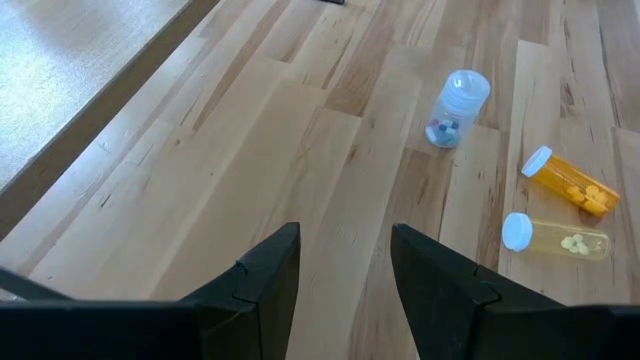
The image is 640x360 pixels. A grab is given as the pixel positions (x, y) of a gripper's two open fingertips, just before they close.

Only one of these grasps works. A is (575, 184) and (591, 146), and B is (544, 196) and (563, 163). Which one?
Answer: B

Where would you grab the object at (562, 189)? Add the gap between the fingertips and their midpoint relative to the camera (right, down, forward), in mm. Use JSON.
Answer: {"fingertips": [[520, 154], [615, 217]], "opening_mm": 81, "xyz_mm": [197, 1, 260]}

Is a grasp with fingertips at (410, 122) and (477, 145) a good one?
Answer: No

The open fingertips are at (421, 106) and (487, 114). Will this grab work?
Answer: Yes

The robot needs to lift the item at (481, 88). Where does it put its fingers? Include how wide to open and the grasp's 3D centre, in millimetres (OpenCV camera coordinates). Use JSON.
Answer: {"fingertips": [[424, 99], [486, 125]], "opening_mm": 53, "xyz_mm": [108, -58, 263]}

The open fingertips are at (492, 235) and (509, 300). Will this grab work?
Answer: No

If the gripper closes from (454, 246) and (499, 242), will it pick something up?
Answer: No

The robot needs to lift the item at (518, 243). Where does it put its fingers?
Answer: [[501, 207], [521, 266]]

